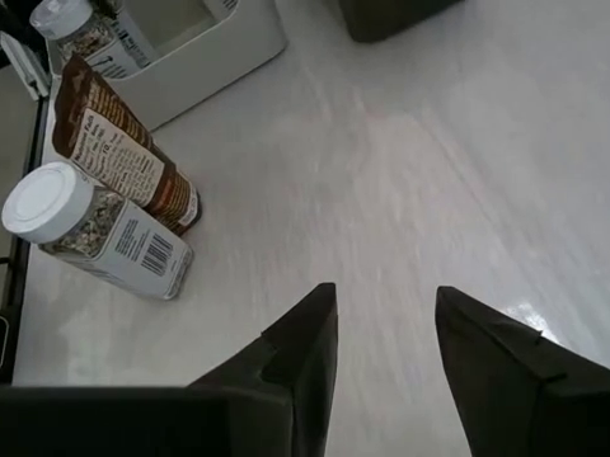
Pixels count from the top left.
How much is the distance from point (458, 381) to point (347, 183), in m? -> around 0.226 metres
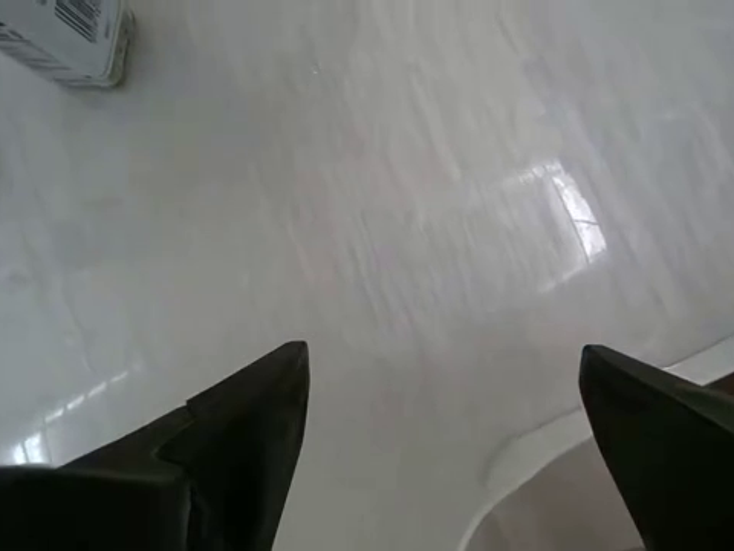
How much is the distance from point (566, 104) to point (194, 110), in m? -> around 0.172 metres
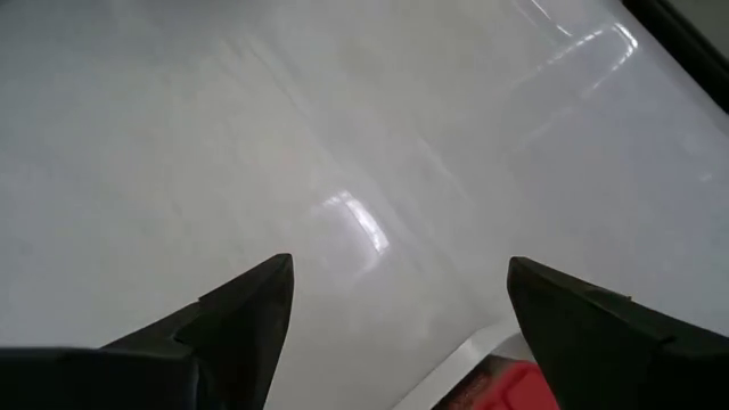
How much is the distance from point (540, 111) to point (305, 161), in m? -> around 0.216 metres
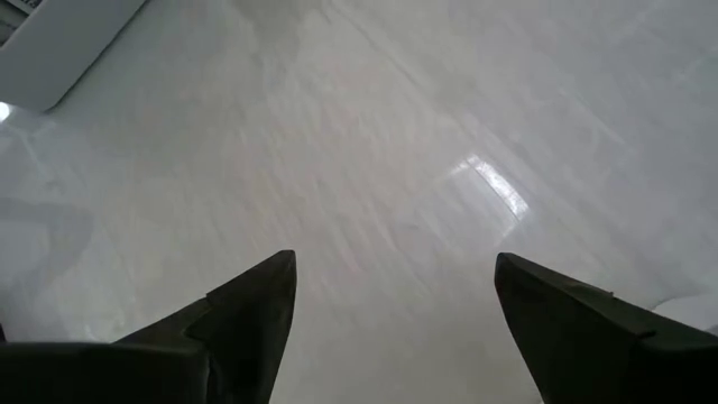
How much is the distance from point (320, 172) to point (322, 283), in m? -> around 0.074 metres
